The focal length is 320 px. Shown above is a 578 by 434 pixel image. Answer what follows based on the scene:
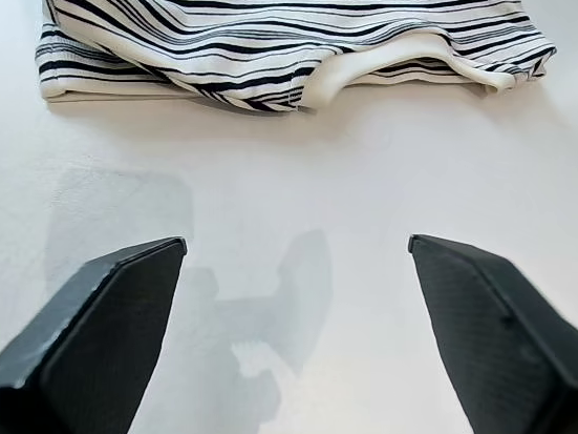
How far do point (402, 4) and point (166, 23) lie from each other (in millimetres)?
168

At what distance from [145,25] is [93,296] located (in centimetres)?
15.4

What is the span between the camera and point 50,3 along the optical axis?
0.486 feet

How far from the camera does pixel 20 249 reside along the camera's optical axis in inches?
5.14

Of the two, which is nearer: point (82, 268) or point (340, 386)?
point (82, 268)

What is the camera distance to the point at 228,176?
160 millimetres

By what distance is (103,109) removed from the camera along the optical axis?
15.6cm

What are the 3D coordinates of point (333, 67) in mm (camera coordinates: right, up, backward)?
(26, 86, -186)

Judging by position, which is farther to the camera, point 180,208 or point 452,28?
point 452,28

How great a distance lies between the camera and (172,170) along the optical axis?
0.507ft

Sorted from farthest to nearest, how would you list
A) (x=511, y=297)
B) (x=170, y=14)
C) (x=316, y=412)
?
(x=170, y=14)
(x=316, y=412)
(x=511, y=297)

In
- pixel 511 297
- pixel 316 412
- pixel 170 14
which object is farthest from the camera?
pixel 170 14

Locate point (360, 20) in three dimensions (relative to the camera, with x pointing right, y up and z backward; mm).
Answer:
(48, 130, -213)

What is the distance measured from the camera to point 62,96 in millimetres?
153

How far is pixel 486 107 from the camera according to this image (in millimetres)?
229

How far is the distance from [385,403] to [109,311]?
0.125 metres

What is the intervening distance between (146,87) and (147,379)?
0.137 m

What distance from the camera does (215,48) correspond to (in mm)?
172

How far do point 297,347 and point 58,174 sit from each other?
0.128 m

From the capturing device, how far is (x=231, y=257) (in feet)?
0.482

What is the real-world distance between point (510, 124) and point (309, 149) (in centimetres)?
16.4

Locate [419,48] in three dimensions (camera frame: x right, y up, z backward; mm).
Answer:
(85, 110, -208)

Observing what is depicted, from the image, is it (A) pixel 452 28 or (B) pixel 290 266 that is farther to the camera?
(A) pixel 452 28
